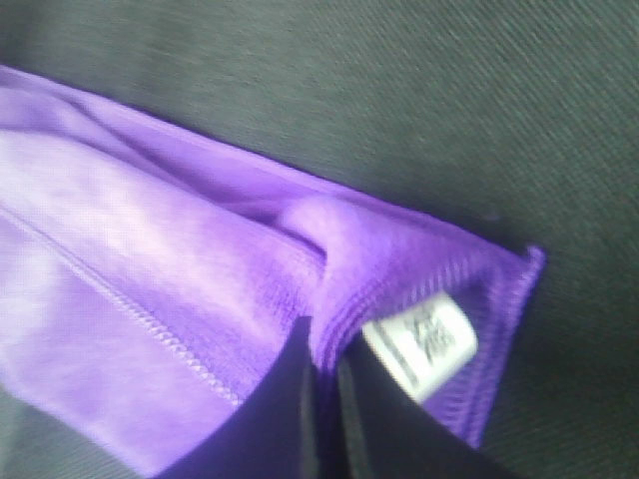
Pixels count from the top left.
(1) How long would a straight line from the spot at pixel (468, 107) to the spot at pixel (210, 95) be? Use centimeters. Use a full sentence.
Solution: distance from the spot at pixel (468, 107) to the spot at pixel (210, 95) is roughly 9.7cm
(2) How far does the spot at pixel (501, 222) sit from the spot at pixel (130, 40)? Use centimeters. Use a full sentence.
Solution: The real-world distance between the spot at pixel (130, 40) and the spot at pixel (501, 222) is approximately 16.8cm.
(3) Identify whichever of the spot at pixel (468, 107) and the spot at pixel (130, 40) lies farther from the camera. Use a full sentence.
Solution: Comparing the spot at pixel (468, 107) with the spot at pixel (130, 40), the object at greater depth is the spot at pixel (130, 40).
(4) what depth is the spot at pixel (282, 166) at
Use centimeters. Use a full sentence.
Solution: The distance between the lens and the spot at pixel (282, 166) is 17.4cm.
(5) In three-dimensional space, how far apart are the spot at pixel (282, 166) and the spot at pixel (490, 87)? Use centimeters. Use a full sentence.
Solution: The spot at pixel (490, 87) lies at a distance from the spot at pixel (282, 166) of about 7.2cm.
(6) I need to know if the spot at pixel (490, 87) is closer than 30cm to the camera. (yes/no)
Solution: yes
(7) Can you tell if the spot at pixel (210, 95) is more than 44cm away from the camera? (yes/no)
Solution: no
